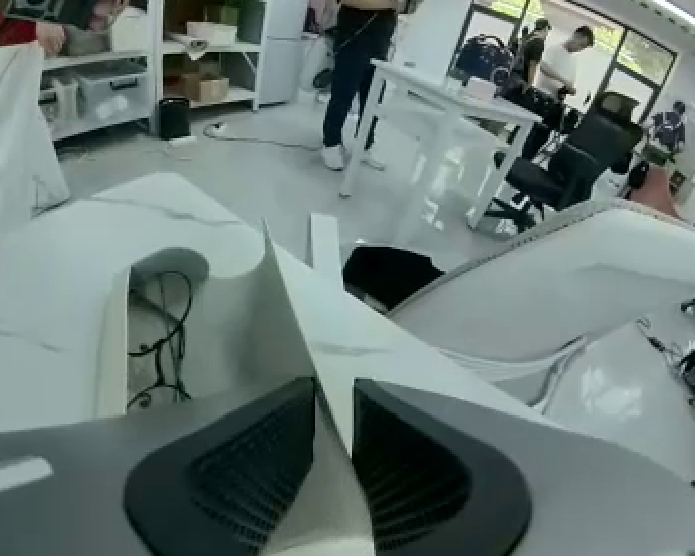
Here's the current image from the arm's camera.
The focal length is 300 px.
From where this photo was taken, how far away is the spot at 240,163 in feet?
Answer: 5.9
Of the spot at 242,31 and the spot at 599,103, which is a longer way from the camera?
Answer: spot at 242,31
From the camera's point of view, is the spot at 487,225 or the spot at 565,195 farther away?
Answer: spot at 487,225
Give me the range from the camera to the spot at 109,205. Use feet.
Answer: 0.7
Quick sanity check: the spot at 139,181 more than 0.32 ft out from the camera? Return a boolean.
Answer: True
How much distance lies between the spot at 240,163 and the spot at 109,205, point to point in feet?
Answer: 5.8
